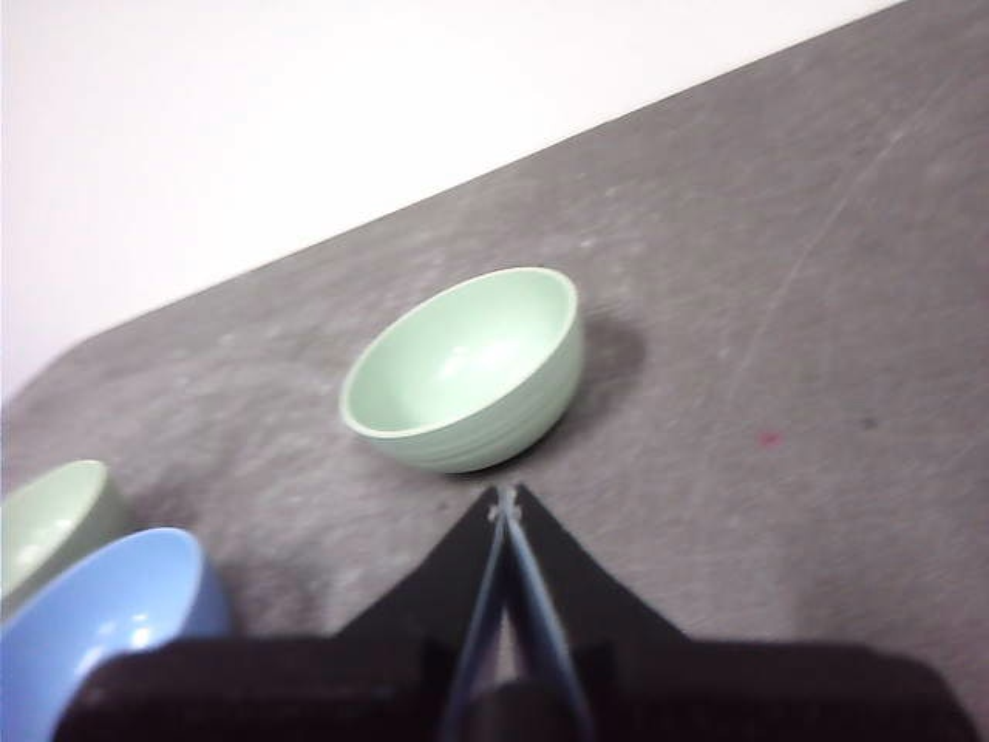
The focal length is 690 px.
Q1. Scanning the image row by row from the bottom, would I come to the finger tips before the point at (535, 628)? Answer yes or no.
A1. no

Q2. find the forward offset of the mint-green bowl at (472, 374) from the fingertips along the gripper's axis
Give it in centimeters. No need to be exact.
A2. roughly 26 centimeters

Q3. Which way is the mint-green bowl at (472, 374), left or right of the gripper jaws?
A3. left

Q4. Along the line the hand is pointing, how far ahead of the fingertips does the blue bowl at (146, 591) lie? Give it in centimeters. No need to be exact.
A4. roughly 18 centimeters

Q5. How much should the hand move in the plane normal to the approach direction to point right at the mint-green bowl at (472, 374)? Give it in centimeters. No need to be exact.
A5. left by 2 centimeters; down by 8 centimeters

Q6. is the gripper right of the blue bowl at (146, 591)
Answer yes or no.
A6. yes

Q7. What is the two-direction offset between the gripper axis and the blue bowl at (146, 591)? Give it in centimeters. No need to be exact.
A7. left by 18 centimeters; down by 16 centimeters

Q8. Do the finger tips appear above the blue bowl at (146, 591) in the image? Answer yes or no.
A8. yes

